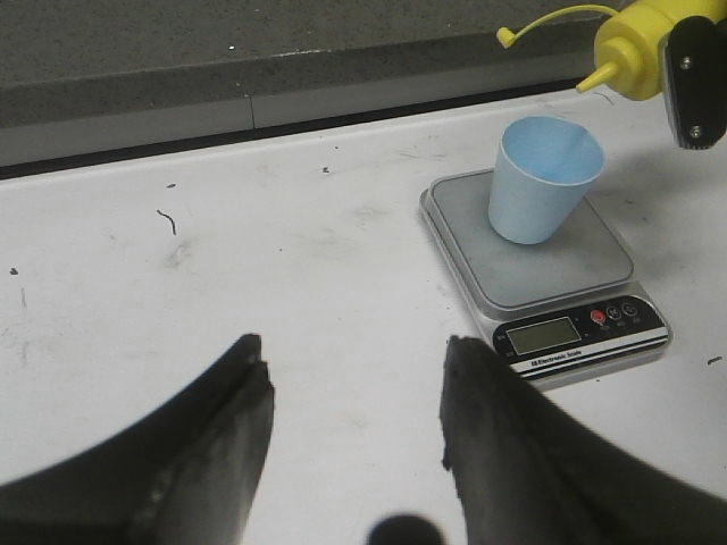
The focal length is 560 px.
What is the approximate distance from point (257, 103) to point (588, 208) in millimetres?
324

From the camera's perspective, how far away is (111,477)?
0.07 meters

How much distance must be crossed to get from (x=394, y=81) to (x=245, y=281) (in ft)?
0.86

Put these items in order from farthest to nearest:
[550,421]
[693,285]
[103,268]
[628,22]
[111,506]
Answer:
[693,285] > [103,268] > [628,22] > [550,421] > [111,506]

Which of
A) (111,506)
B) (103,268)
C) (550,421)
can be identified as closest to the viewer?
(111,506)

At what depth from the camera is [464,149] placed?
0.58 metres

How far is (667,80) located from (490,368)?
0.28 meters

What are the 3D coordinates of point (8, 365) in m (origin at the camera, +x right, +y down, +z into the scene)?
(-0.256, 0.085, 0.403)

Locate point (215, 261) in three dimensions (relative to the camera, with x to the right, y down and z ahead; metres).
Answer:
(-0.126, 0.012, 0.473)

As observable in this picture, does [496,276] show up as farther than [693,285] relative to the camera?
No

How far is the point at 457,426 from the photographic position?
4.69 inches

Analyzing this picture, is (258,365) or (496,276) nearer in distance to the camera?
(258,365)

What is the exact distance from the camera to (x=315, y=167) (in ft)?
1.81

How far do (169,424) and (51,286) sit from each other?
42.7 centimetres

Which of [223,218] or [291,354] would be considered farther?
[223,218]

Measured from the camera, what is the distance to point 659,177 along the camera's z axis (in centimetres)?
57.5

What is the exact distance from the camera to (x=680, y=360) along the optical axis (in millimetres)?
442

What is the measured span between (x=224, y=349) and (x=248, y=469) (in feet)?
1.10

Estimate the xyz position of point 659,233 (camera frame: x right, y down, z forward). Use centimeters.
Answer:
(27.7, -1.3, 52.6)

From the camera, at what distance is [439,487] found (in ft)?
1.22

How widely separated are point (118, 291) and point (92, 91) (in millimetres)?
172

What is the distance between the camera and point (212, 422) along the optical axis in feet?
0.27

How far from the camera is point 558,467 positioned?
7.4 cm
